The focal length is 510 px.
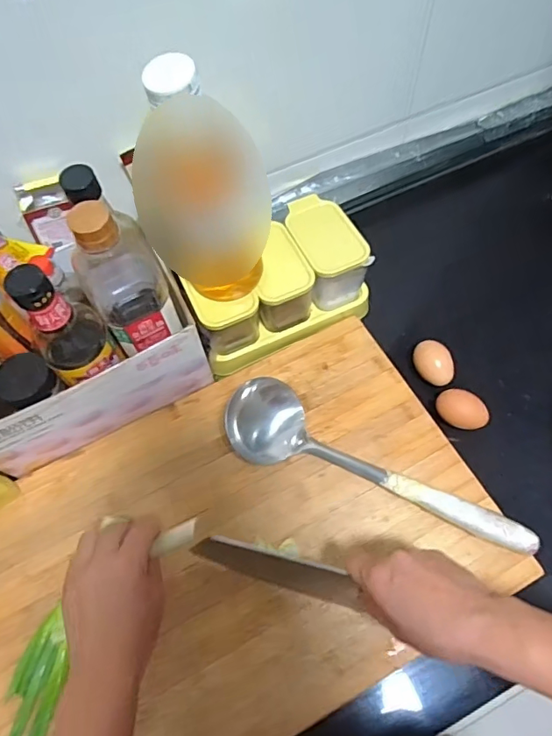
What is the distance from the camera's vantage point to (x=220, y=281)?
46.1 cm

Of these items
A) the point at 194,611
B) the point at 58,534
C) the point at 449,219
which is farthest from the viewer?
the point at 449,219

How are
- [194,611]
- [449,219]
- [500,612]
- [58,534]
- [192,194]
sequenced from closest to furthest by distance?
[500,612]
[192,194]
[194,611]
[58,534]
[449,219]

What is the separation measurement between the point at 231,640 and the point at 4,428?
11.24 inches

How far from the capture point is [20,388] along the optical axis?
1.523 ft

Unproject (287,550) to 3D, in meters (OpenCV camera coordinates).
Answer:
(0.012, 0.179, 0.496)

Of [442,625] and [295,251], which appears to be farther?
[295,251]

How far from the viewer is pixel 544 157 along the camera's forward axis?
27.83 inches

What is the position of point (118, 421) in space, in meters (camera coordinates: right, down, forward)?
(-0.171, 0.058, 0.550)

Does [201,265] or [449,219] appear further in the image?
[449,219]

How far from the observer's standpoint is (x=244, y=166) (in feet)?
1.37

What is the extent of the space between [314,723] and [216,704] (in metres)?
0.09

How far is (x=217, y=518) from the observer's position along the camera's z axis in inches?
20.10

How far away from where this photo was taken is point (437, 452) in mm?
546

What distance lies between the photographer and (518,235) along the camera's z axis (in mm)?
708

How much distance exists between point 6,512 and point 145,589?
22.6 cm

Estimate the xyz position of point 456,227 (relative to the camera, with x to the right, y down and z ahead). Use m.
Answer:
(0.255, -0.199, 0.715)

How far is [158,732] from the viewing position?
434 mm

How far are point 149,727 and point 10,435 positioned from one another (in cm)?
28.4

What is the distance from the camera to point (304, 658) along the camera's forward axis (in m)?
0.46

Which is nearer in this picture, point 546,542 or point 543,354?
point 546,542

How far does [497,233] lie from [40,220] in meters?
0.59
